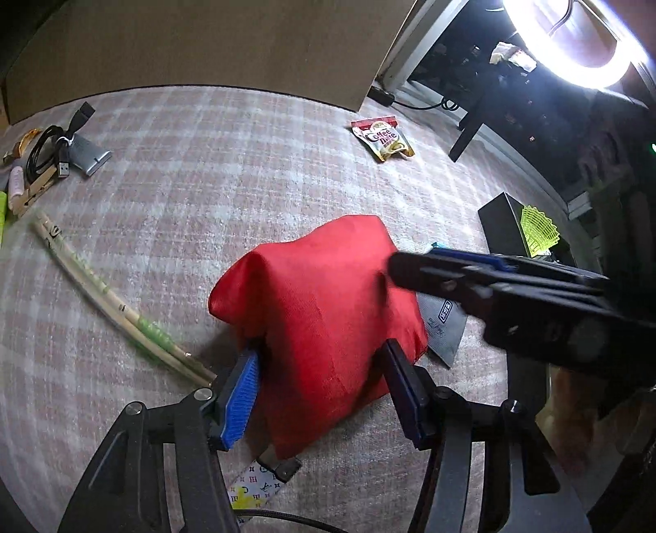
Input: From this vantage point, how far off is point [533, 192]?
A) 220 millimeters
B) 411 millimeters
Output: B
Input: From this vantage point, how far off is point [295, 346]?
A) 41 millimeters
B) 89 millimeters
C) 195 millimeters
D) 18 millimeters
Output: B
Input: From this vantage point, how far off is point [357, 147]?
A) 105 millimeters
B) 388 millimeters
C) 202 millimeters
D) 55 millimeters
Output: C
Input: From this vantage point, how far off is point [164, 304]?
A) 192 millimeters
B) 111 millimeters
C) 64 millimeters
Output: B
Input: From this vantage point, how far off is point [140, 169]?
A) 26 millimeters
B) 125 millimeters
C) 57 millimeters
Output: B
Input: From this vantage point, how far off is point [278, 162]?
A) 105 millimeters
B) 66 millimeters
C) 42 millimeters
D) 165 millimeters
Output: D
